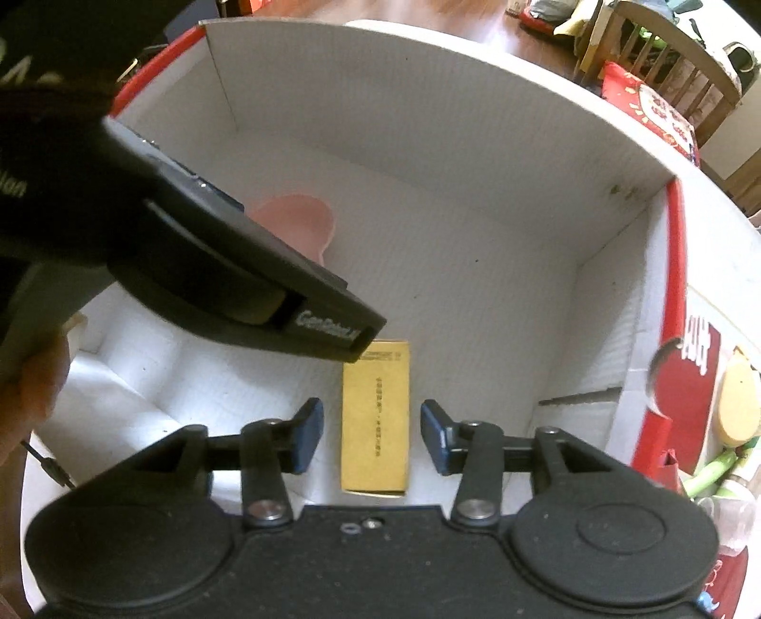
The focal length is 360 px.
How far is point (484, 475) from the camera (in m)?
0.070
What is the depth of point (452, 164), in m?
0.196
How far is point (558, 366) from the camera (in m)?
0.195
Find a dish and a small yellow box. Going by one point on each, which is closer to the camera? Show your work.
Dish: pixel (300, 222), depth ≈ 19.3 cm
Small yellow box: pixel (377, 419), depth ≈ 14.6 cm
Depths: 14.6 < 19.3
Closer to the camera: small yellow box
